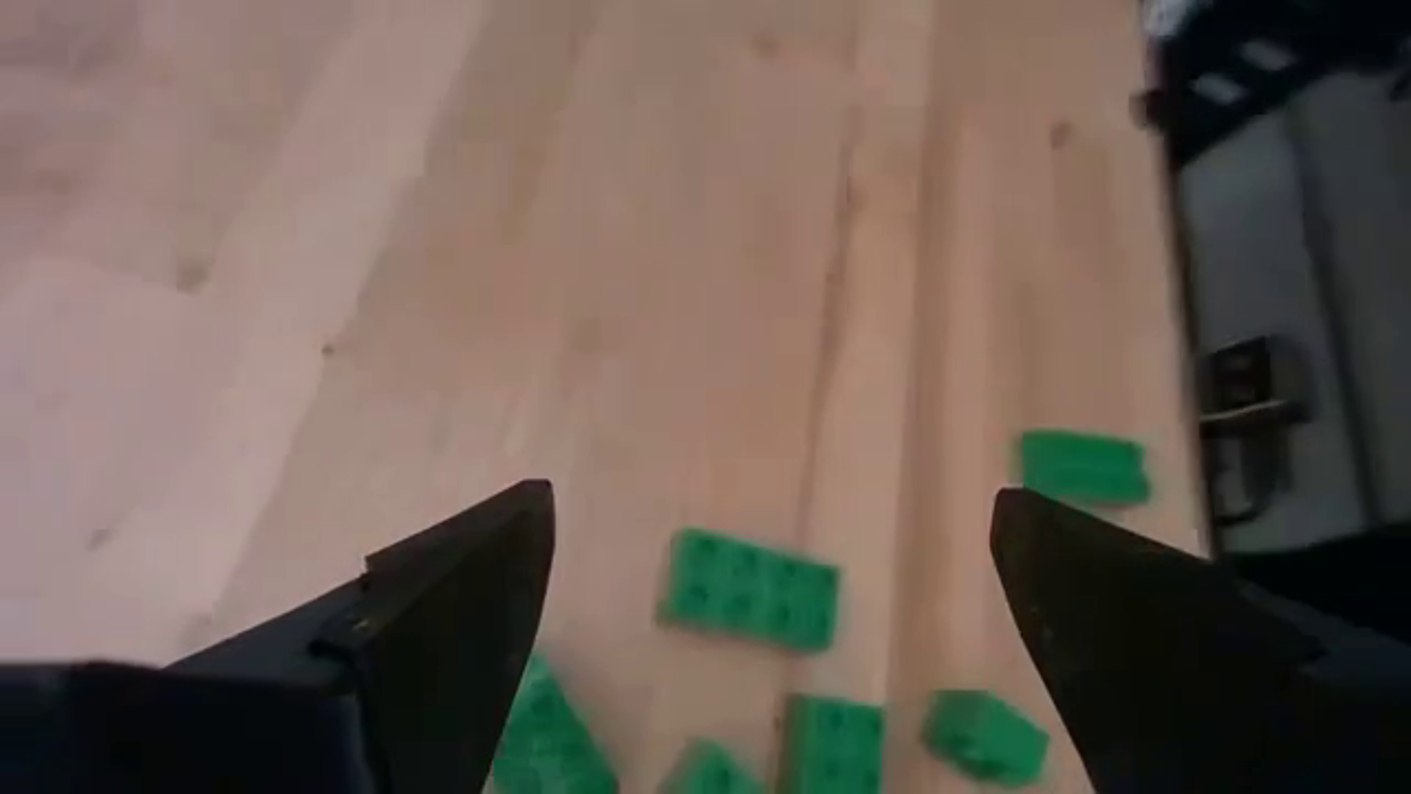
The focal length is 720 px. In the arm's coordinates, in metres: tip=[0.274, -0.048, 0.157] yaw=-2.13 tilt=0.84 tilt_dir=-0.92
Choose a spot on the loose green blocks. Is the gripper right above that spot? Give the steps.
Loose green blocks: at (752, 585)
Where the gripper would land: (570, 638)
Error right in the picture ~ 0.061 m
Error up in the picture ~ 0.018 m
Picture right, in the arm's axes = (cos(yaw), sin(yaw)) = (cos(-2.13), sin(-2.13)) = (-0.531, -0.848)
Picture up, in the arm's axes = (-sin(yaw), cos(yaw)) = (0.848, -0.531)
Move = error right * picture right + error up * picture up = 0.061 * (-0.531, -0.848) + 0.018 * (0.848, -0.531) = (-0.017, -0.061) m
Goal = tip + move = (0.274, -0.048) + (-0.017, -0.061) = (0.257, -0.109) m
Distance to move = sqrt((-0.017)**2 + (-0.061)**2) = 0.063 m
Lined up (within 0.02 m)? 0.063 >= 0.02, so no
